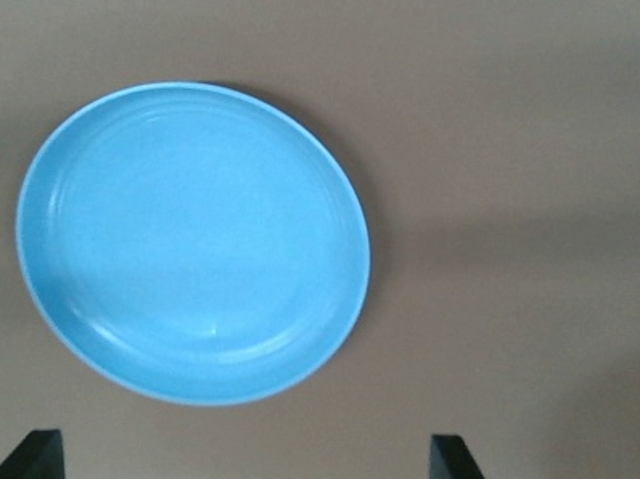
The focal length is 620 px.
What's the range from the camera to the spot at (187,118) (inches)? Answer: 13.1 inches.
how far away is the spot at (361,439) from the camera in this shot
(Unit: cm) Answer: 43.1 centimetres.
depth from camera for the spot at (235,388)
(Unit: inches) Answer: 15.5 inches.
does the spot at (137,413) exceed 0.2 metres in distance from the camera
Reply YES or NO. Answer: YES.
